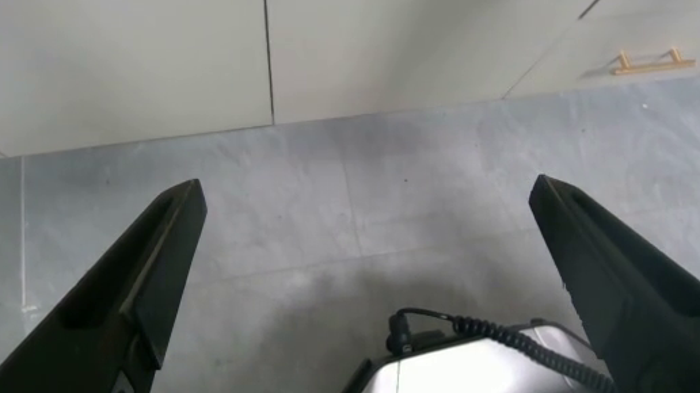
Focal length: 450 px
Operator: How far off is the spot at (126, 119) from whoever took this picture?
(A) 58.3 cm
(B) 91.0 cm
Robot: (A)
Operator: the spot at (472, 39) or the spot at (678, 369) nearer to camera
(A) the spot at (472, 39)
(B) the spot at (678, 369)
Robot: (B)
Operator: Out of the spot at (674, 251) and the spot at (234, 33), which one is the farther away?
(A) the spot at (234, 33)
(B) the spot at (674, 251)
Robot: (B)
Operator: How far would I have to move to get from the spot at (472, 39) to the spot at (126, 119) in a straight line?
(A) 47.1 cm
(B) 22.1 cm
(C) 213.1 cm
(D) 100.2 cm
Robot: (A)
Operator: What's the range from the camera to the spot at (375, 259)?
(A) 43.5 cm
(B) 140.9 cm
(C) 253.5 cm
(D) 78.3 cm
Robot: (D)
Operator: Please compute the straight-line distance between the spot at (674, 251) and the spot at (678, 369).
(A) 217.4 cm
(B) 99.6 cm
(C) 474.7 cm
(D) 45.6 cm
Robot: (B)
Operator: The spot at (375, 259) to the spot at (234, 33), how far?
(A) 21.2 cm
(B) 98.7 cm
(C) 45.7 cm
Robot: (C)
